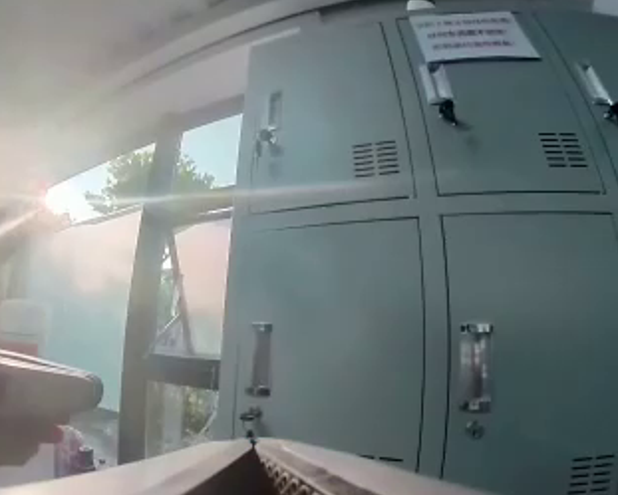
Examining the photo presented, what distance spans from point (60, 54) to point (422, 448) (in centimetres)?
251.2

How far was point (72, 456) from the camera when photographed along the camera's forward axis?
99.6 centimetres

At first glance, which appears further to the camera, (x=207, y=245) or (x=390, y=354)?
(x=207, y=245)

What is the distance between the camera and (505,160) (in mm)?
418

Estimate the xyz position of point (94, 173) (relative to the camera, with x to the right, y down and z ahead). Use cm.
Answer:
(-169.5, -65.7, 206.1)

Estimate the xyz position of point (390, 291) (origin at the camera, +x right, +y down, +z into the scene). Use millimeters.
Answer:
(110, 57, 400)

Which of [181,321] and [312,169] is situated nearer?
[312,169]

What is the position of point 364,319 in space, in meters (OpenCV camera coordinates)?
(0.076, 0.094, 0.397)

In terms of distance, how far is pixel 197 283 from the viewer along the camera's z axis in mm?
1515

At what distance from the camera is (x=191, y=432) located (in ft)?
3.923

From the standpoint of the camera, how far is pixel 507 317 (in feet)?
1.150

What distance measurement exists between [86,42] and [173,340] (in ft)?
6.188

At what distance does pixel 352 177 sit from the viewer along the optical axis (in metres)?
0.472

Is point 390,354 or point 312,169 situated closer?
point 390,354

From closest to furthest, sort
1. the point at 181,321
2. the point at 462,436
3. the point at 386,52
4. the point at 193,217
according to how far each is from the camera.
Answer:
the point at 462,436 → the point at 386,52 → the point at 181,321 → the point at 193,217

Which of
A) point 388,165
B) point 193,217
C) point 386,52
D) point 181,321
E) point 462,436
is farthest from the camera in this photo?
point 193,217

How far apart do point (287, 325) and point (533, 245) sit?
35.8 cm

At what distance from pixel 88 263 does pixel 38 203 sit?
1.298m

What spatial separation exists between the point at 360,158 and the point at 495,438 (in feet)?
1.427

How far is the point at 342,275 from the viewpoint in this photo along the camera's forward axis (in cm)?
42.5

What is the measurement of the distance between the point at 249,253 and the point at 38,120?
2.593 metres

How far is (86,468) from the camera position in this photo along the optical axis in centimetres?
96.9

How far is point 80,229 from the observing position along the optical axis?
73.25 inches
